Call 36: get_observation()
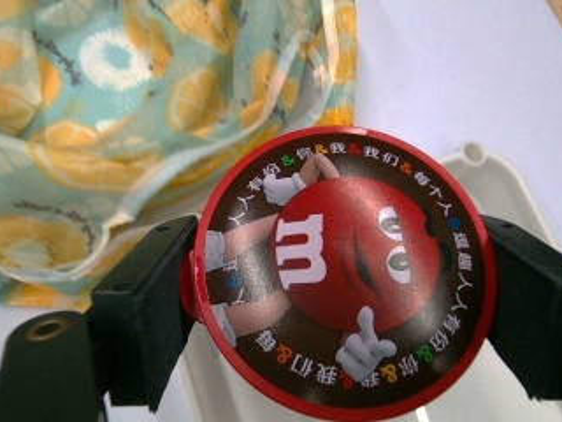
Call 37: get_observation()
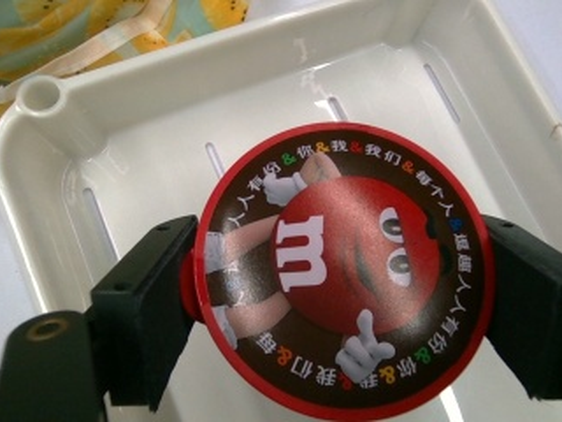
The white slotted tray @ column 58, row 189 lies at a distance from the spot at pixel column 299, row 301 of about 13.0 centimetres.
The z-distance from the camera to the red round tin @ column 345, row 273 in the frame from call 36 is 7.9 centimetres.
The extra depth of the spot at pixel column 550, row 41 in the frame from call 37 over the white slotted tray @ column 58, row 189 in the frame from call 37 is 5.2 centimetres.
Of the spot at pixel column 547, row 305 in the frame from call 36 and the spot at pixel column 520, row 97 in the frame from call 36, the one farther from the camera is the spot at pixel column 520, row 97 in the frame from call 36.
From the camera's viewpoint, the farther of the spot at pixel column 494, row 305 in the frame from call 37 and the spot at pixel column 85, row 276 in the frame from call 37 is the spot at pixel column 85, row 276 in the frame from call 37.
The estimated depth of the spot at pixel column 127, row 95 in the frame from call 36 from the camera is 23.1 centimetres.
